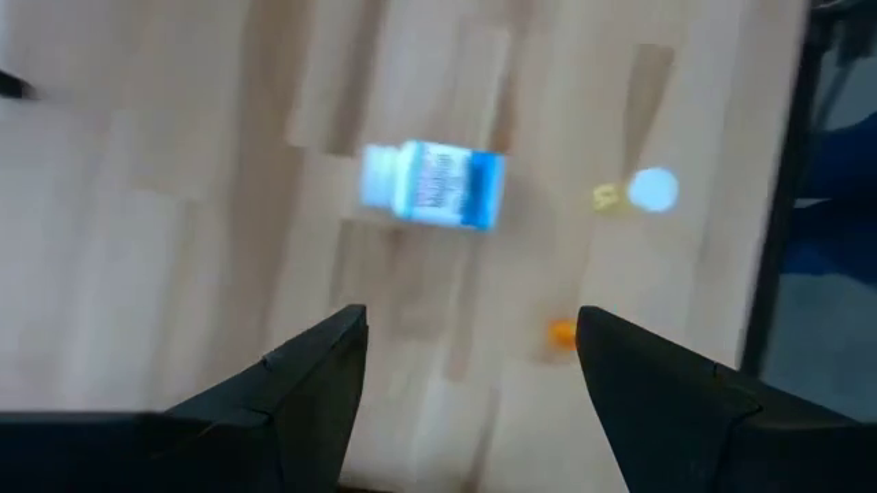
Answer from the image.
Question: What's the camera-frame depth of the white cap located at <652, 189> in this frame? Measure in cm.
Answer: Approximately 26.3 cm.

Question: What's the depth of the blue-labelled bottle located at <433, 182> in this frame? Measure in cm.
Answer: Approximately 26.7 cm.

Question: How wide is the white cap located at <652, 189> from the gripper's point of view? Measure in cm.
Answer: Something like 3.0 cm.

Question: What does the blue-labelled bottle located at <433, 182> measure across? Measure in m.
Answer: 0.049 m wide.

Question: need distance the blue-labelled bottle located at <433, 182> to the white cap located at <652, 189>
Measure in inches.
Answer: ~5.1 in

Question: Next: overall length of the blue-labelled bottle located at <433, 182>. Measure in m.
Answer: 0.095 m or so.

